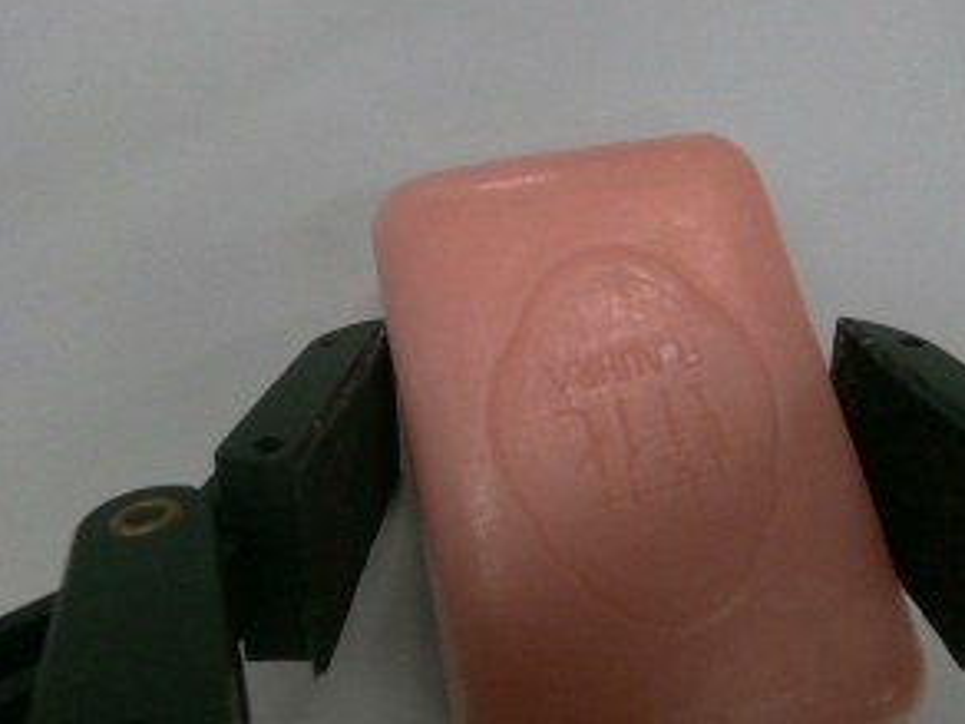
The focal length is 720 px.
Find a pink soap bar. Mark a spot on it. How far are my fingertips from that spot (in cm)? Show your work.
Where the fingertips would meet: pixel (596, 375), depth ~ 11.4 cm
Pink soap bar: pixel (669, 590), depth ~ 7.8 cm
Ahead = object depth - fingertip depth = 7.8 - 11.4 = -3.6 cm
Right of the fingertips ~ 0.5 cm
Down from the fingertips ~ 2.1 cm
Total distance = sqrt(ahead**2 + right**2 + down**2) = sqrt((-3.6)**2 + 0.5**2 + 2.1**2) = 4.2 cm
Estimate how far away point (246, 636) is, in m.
0.068
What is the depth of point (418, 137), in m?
0.125
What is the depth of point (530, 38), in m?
0.132
